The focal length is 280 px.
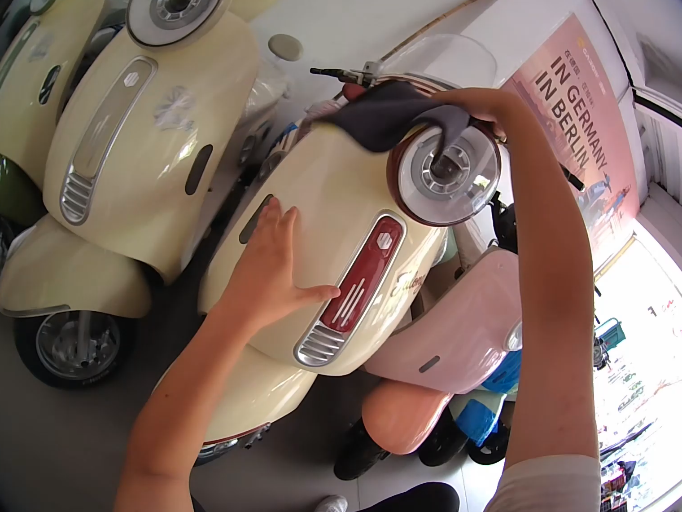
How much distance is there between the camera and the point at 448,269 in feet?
4.416

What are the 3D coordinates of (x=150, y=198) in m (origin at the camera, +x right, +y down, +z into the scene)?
(-0.318, -0.096, 0.375)

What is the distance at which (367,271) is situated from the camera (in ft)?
1.367

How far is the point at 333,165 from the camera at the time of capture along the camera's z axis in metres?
0.458

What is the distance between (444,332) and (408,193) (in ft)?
1.402

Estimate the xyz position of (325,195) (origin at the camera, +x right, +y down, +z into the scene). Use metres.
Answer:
(-0.027, -0.105, 0.468)

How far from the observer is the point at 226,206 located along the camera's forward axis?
1.066 m

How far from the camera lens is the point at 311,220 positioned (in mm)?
468

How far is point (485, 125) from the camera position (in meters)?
0.300

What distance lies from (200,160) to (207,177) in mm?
45

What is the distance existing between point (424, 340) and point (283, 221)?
57.1cm

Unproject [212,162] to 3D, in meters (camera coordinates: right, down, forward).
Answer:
(-0.223, -0.162, 0.422)

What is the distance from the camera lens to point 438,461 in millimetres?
947

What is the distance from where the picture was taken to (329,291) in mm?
360

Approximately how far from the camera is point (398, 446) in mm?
659

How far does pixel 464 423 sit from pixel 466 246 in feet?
2.867
